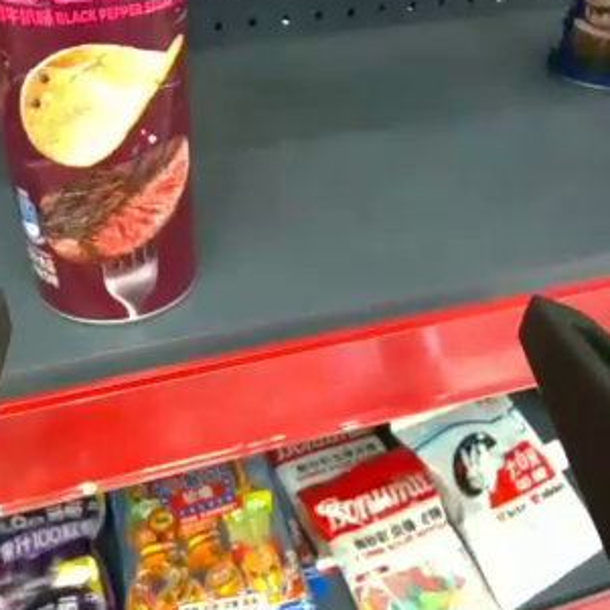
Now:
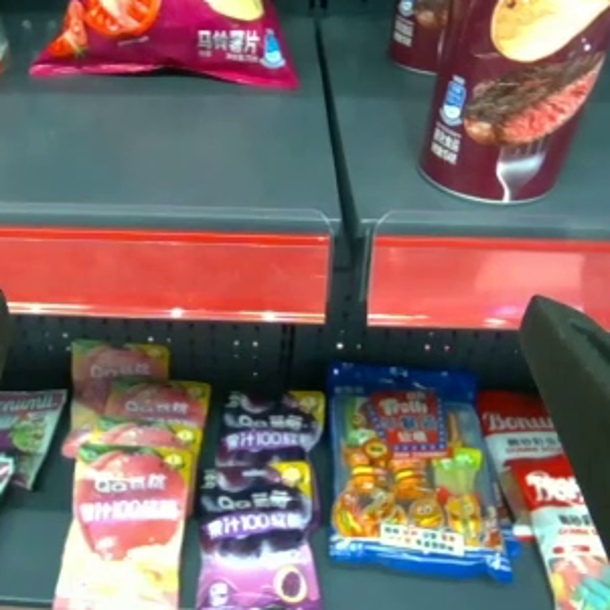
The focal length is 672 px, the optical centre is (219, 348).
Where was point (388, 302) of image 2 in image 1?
[8, 485]
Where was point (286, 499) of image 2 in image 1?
[76, 604]
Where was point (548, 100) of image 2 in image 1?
[130, 204]
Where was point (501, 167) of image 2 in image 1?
[111, 283]
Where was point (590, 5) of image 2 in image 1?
[132, 93]
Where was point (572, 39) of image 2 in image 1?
[128, 134]
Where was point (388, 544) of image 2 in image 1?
out of view
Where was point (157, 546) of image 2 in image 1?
out of view
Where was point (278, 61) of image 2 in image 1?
out of view
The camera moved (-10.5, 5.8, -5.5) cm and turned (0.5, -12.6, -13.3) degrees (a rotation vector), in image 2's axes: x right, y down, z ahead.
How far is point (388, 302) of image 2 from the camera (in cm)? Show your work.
Same point in image 1: (8, 485)
Lens distortion: small
With the camera's turn undone = (8, 485) rotated by (-0.5, 12.6, 13.3) degrees = (136, 451)
Disparity in x = 136 - 388 = -252 px
Pixels from centre = 136 - 219 = -83 px
Depth = (focal length × move right - pixels from centre × move ahead) / disparity = (672 × (-10.5) - (-83) × (-5.5)) / (-252) = (-7056 - 456.5) / (-252) = -7512.5 / (-252) = 29.8 cm
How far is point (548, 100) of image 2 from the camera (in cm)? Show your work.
Same point in image 1: (130, 204)
Lens distortion: small
With the camera's turn undone = (130, 204) rotated by (-0.5, 12.6, 13.3) degrees = (312, 211)
Disparity in x = 312 - 548 = -236 px
Pixels from centre = 312 - 219 = 93 px
Depth = (focal length × move right - pixels from centre × move ahead) / disparity = (672 × (-10.5) - 93 × (-5.5)) / (-236) = (-7056 - (-511.5)) / (-236) = -6544.5 / (-236) = 27.7 cm
